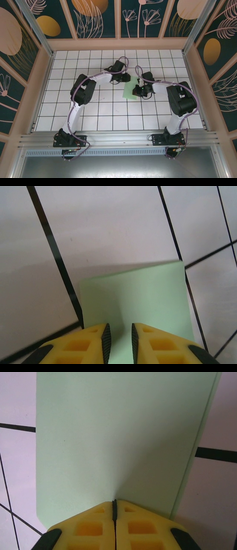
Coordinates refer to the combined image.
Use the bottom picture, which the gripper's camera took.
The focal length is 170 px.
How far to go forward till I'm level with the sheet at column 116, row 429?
The sheet at column 116, row 429: 11 mm.
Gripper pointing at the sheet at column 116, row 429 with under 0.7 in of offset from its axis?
nope
